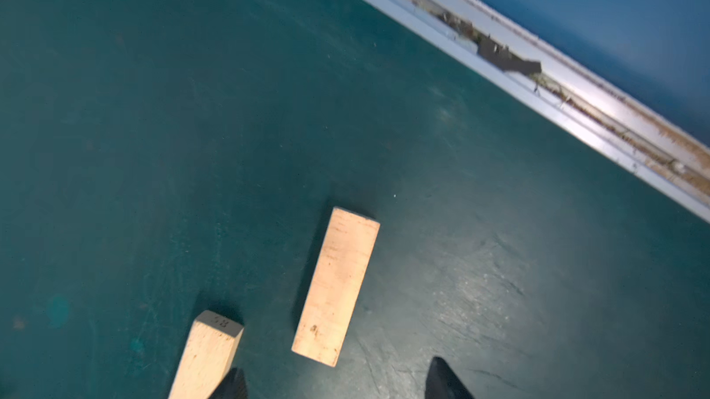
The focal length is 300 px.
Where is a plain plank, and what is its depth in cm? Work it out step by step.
Location: (351, 230)
Edges: (312, 359), (357, 214)
Apparent size = √((357 - 312)² + (359 - 214)²) = 152 px
Real size ≈ 7.4 cm
Distance from the camera = focal length × real size / apparent size = 300 × 7.4 / 152 = 14.6 cm
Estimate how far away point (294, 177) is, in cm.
16.4
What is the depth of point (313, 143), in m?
0.162
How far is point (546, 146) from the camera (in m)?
0.153
